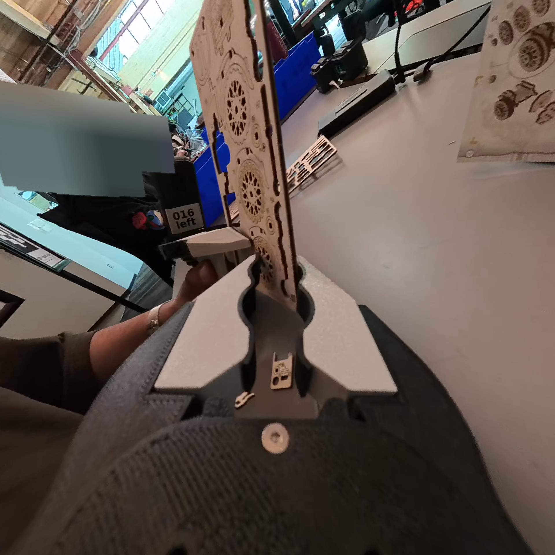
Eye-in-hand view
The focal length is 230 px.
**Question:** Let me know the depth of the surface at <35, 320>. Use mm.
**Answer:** 3226

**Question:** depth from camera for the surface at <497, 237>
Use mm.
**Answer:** 158

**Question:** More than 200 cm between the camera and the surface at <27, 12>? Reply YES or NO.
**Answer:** YES

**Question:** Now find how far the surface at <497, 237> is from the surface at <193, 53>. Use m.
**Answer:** 0.237

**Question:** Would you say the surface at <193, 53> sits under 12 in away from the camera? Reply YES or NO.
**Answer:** YES

